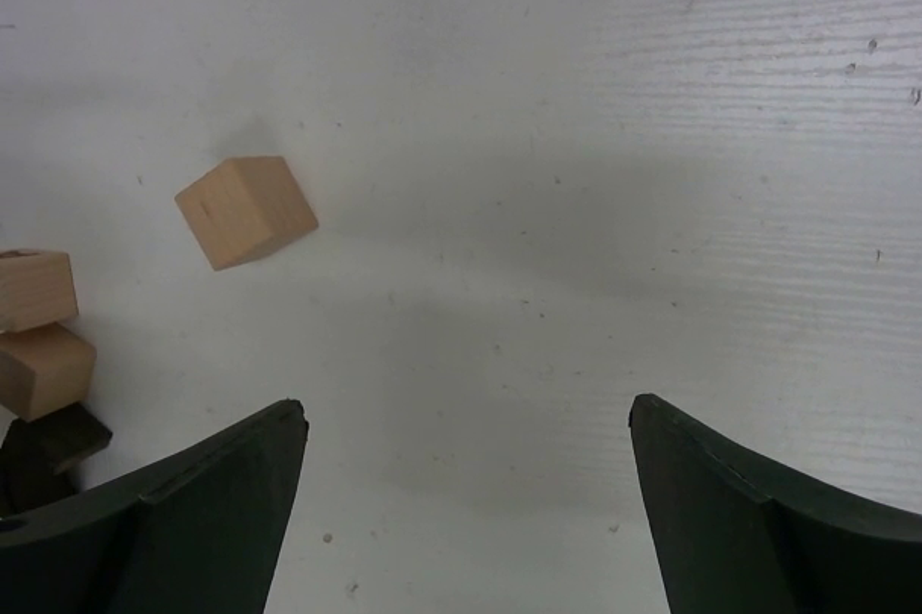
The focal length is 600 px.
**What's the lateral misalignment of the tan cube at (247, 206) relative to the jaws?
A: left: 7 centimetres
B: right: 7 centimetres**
A

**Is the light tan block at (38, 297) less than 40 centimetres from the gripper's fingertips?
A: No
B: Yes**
B

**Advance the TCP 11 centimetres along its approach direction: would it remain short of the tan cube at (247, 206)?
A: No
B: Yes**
A

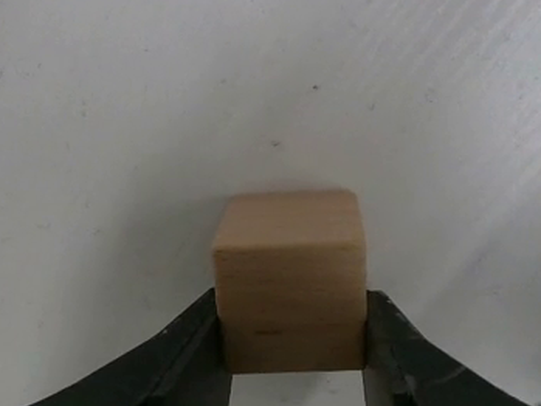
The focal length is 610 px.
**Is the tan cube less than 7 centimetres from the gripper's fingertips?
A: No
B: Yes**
B

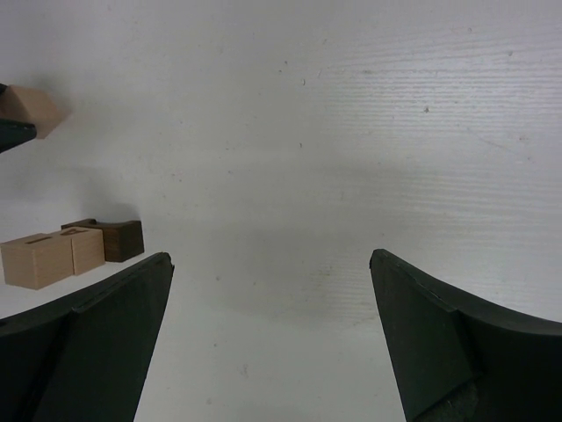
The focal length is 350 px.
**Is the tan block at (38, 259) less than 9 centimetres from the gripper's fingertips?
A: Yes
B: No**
B

